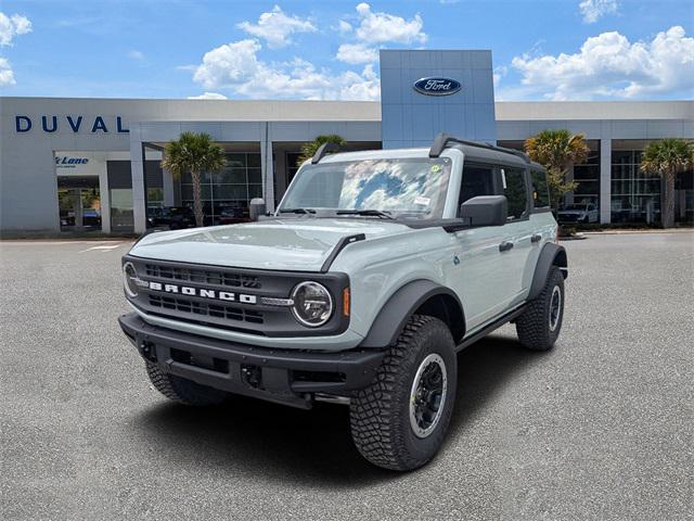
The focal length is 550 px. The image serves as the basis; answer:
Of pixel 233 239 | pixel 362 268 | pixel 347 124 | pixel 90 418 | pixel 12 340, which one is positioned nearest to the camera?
pixel 362 268

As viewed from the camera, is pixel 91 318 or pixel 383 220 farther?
pixel 91 318

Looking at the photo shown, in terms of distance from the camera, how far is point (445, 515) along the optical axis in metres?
2.81

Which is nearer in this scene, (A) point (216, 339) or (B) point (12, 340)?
(A) point (216, 339)

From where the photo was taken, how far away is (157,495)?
119 inches

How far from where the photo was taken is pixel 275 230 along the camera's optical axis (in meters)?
3.71

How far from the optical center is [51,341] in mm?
6551

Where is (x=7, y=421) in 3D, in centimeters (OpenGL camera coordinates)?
(-254, -120, -411)

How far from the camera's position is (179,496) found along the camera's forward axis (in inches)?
118

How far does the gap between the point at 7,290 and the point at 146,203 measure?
21326 millimetres

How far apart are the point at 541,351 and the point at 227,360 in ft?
13.1

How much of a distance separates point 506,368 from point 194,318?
330 cm

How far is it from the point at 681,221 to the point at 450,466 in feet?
130

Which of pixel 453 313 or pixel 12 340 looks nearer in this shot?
pixel 453 313

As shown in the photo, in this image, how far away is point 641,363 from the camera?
542 cm

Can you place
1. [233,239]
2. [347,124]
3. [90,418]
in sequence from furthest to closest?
[347,124] > [90,418] > [233,239]

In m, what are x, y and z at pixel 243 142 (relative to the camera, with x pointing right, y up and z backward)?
(-5.87, 6.66, -31.11)

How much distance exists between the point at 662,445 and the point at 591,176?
1519 inches

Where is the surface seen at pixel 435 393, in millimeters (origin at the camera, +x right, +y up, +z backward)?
(562, -845, -3492)

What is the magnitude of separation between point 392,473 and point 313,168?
109 inches

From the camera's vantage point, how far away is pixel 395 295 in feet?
10.4

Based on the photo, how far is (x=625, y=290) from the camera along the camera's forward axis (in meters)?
9.86

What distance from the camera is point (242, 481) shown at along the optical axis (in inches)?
125
